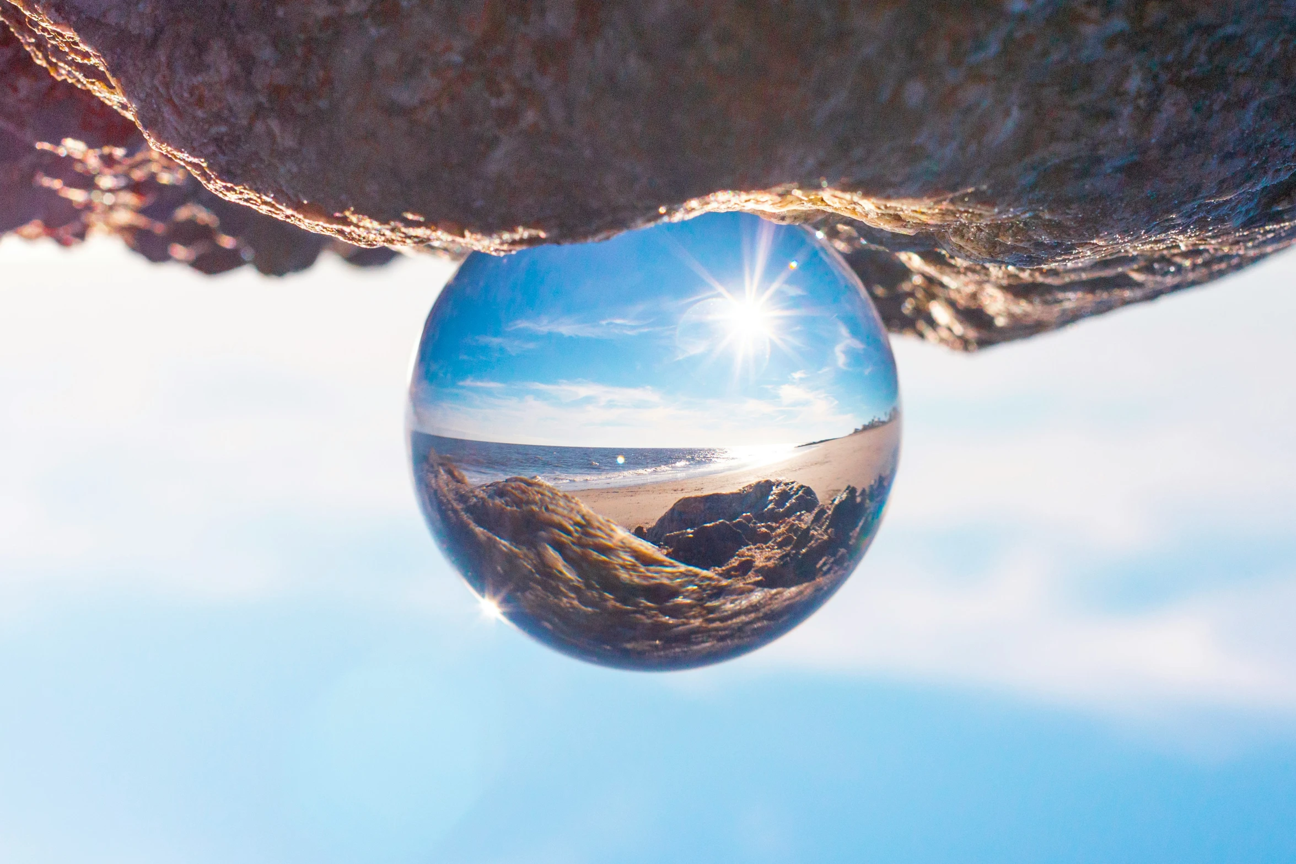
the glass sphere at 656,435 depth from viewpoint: 13.0 centimetres
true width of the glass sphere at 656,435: 7.9 centimetres
